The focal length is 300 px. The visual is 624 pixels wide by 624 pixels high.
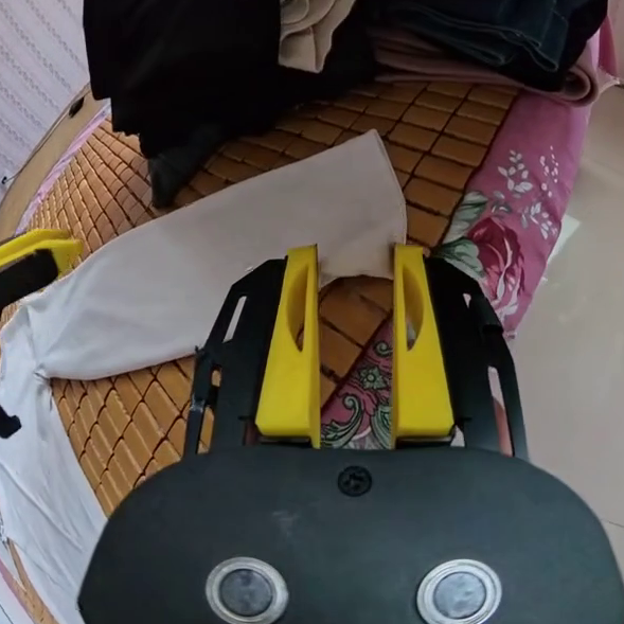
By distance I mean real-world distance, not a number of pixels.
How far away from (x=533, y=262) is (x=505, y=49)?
0.713ft

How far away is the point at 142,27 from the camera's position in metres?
0.208

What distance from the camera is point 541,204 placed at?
21.8cm

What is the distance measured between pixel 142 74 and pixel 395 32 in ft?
1.027

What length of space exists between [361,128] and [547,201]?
21.7 cm

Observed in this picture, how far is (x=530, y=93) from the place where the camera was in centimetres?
21.3

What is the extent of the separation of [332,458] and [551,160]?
0.338m

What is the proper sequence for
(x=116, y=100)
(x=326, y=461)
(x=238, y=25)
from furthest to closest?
1. (x=116, y=100)
2. (x=238, y=25)
3. (x=326, y=461)

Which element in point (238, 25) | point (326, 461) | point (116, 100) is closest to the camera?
point (326, 461)

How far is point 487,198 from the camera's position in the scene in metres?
0.222

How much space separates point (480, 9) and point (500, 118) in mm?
117

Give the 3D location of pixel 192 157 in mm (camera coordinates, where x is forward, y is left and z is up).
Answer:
(373, 179, 211)

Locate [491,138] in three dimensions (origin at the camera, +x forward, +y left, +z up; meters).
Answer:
(0.224, -0.176, 0.167)

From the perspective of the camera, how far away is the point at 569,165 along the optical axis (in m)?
0.216

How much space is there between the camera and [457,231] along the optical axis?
22.6 cm

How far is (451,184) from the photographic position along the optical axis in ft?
0.761

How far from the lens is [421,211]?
0.239 m

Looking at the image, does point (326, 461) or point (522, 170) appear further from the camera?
point (522, 170)

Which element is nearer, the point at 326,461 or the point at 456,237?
the point at 326,461

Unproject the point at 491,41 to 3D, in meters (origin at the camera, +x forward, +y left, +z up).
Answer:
(0.173, -0.170, 0.257)

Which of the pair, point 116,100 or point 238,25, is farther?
point 116,100

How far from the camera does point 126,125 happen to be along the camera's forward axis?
1.080ft

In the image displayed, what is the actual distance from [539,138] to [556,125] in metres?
0.038
